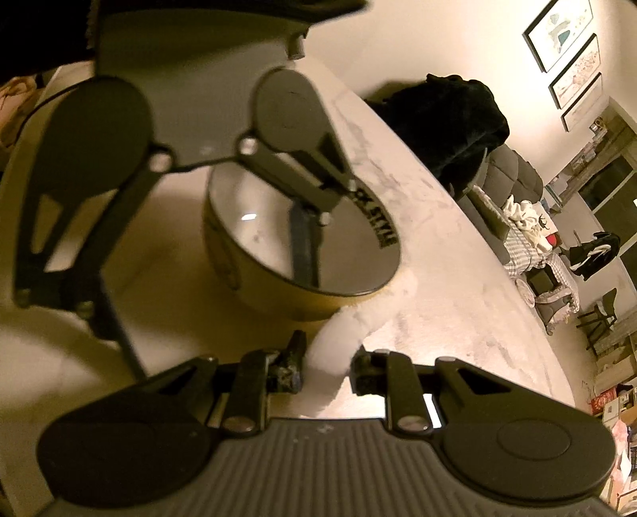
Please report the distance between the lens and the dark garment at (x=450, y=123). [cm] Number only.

93.5

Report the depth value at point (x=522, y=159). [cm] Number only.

226.0

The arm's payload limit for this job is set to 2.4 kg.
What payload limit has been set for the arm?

The arm's payload limit is set to 2.4 kg.

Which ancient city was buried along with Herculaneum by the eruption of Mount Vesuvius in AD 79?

Pompeii

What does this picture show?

A tilted wrist-camera view shows black gripper jaws holding something soft and white beside a round, gold-sided container on a marble-patterned table, with a second black gripper-like mechanism above and a living area behind.

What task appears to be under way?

Handling a soft white item near a container

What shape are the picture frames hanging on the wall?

The picture frames are rectangular.

